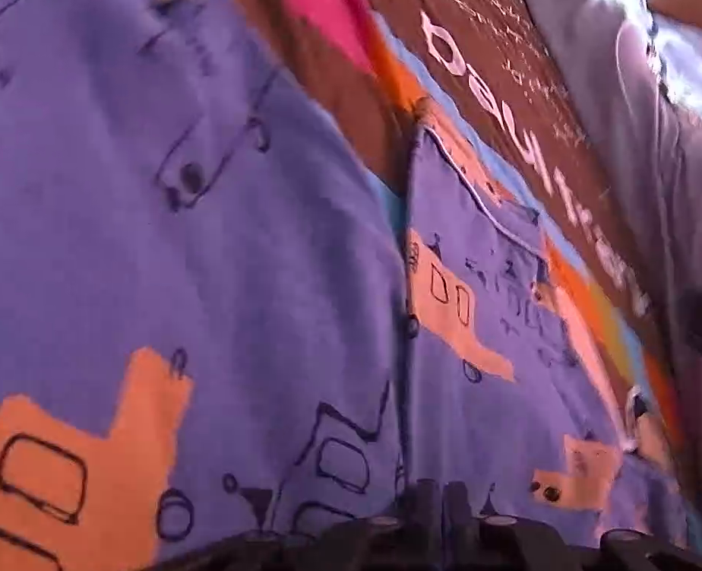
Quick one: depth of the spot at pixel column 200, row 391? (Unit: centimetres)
11.4 cm.
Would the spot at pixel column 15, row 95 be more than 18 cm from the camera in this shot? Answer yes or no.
No.
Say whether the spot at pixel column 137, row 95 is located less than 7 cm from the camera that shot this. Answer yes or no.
No.
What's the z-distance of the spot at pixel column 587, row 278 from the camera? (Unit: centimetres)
42.0 cm.
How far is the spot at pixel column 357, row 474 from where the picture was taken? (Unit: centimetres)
13.2 cm.
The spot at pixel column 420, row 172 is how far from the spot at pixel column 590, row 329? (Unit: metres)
0.204 m.
